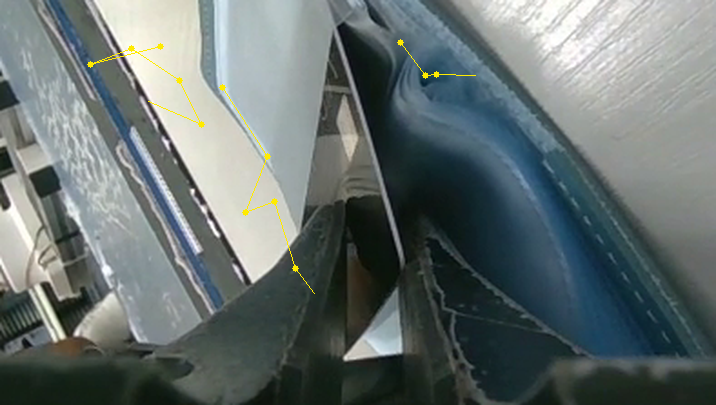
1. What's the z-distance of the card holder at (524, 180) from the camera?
Somewhere near 10.8 centimetres.
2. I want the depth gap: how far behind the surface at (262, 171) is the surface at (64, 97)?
Depth difference is 27.9 centimetres.
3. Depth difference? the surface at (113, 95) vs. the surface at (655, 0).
The surface at (113, 95) is farther by 29.3 centimetres.
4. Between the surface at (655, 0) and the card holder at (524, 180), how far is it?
They're about 3.2 centimetres apart.
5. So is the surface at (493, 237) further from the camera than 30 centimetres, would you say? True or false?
false
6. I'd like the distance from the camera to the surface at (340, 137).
The camera is 14.0 centimetres from the surface at (340, 137).
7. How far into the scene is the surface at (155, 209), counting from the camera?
It's about 38.6 centimetres away.
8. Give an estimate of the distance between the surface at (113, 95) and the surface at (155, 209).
Looks like 5.9 centimetres.
